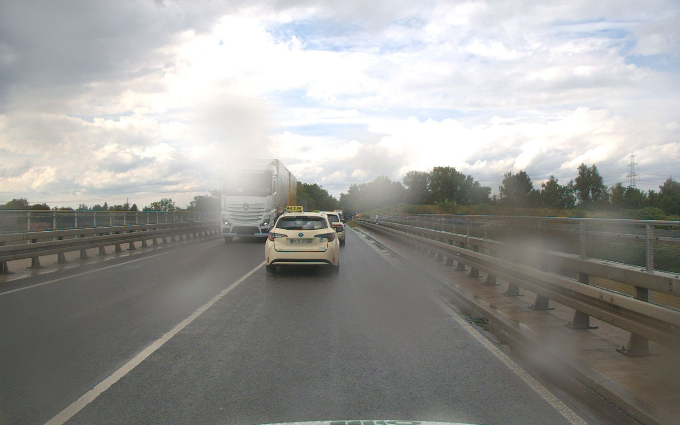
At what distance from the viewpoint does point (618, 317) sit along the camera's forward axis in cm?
562

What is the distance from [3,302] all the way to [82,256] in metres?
7.32

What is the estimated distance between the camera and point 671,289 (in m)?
5.17

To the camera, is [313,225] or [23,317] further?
[313,225]

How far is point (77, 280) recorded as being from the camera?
12380mm

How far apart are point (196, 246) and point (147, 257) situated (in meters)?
6.17

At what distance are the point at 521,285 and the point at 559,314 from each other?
1.95 metres

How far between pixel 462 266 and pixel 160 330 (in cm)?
833

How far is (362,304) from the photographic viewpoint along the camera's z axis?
9.23 meters

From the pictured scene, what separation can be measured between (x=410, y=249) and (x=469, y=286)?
10268 millimetres

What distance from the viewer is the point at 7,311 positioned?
27.3 feet

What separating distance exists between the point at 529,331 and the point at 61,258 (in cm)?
1257

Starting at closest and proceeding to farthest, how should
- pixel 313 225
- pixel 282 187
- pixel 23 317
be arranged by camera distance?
pixel 23 317, pixel 313 225, pixel 282 187

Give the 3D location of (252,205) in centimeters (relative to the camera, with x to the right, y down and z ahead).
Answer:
(-458, -14, 2815)

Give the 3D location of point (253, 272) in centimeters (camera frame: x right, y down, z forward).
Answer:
(-223, 146, 1387)

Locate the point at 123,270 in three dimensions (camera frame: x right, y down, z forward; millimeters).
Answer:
(-5500, 1437, 14160)

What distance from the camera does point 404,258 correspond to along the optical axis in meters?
18.2

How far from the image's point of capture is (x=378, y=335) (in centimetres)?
687

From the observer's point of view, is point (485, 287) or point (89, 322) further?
point (485, 287)

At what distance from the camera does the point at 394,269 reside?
48.5ft

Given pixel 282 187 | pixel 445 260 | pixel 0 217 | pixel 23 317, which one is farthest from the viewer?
pixel 282 187

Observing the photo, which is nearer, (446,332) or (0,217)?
(446,332)

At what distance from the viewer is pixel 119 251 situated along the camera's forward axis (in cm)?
1887
